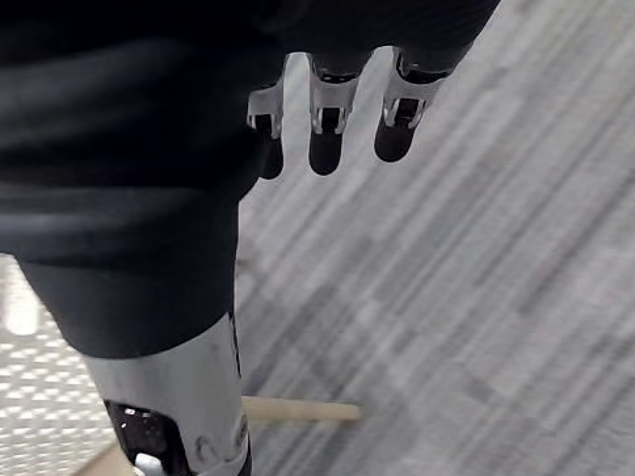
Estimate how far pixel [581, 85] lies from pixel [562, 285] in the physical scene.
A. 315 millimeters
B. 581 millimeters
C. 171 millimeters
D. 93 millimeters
A. 315 millimeters
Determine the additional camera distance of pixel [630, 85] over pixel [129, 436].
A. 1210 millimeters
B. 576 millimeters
B. 576 millimeters
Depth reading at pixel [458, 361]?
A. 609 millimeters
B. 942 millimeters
A. 609 millimeters
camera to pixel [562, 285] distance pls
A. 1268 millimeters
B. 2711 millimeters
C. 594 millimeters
C. 594 millimeters
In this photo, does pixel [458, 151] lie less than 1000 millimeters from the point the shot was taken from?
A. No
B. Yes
B. Yes
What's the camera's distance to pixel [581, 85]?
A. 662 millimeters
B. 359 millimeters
A. 662 millimeters
